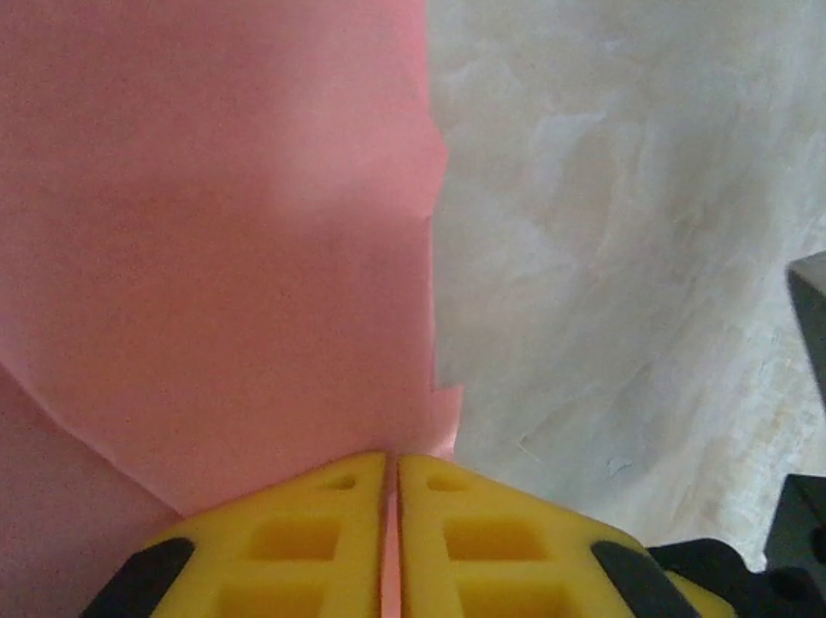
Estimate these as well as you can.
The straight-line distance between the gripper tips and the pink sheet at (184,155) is 2.4 in.
